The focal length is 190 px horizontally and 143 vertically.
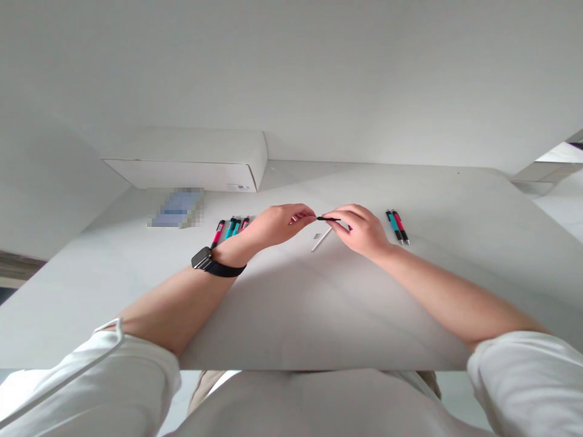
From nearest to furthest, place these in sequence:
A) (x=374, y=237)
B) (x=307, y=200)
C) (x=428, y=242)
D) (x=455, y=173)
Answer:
1. (x=374, y=237)
2. (x=428, y=242)
3. (x=307, y=200)
4. (x=455, y=173)

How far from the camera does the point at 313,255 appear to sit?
41.0 cm

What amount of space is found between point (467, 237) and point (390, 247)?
10.43 inches

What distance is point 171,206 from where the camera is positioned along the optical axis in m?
0.521

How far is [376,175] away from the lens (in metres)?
0.589

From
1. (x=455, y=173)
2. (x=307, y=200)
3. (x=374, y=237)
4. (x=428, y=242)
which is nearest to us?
(x=374, y=237)

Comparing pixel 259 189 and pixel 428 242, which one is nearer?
pixel 428 242

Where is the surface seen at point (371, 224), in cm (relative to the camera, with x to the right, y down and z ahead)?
(13.5, 1.4, 30.4)

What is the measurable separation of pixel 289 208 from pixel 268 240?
80 mm

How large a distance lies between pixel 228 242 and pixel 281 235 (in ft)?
0.274

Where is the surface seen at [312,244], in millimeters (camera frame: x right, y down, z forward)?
(49, 79, 432)

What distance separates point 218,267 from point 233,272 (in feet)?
0.096

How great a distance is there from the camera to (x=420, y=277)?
29.0 centimetres

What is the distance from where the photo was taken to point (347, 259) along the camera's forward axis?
1.278 feet

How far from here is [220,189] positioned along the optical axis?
21.62 inches

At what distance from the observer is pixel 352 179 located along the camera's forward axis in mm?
583

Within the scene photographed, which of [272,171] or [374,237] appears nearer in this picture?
[374,237]

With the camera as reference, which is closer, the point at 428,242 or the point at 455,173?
the point at 428,242

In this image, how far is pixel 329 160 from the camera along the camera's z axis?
2.054 ft

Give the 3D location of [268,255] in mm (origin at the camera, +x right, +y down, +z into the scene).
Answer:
(-49, 110, 426)

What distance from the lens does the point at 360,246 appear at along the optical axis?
323 mm

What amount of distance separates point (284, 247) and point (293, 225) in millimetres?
127

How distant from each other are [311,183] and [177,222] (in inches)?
15.20
